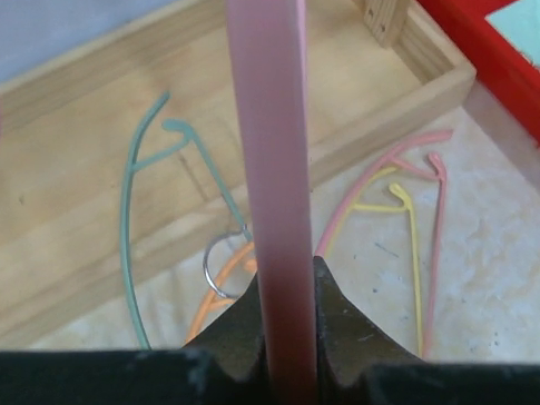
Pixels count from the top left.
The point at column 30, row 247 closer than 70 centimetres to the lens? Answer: yes
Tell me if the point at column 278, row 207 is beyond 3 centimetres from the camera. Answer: yes
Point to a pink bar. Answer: column 267, row 139
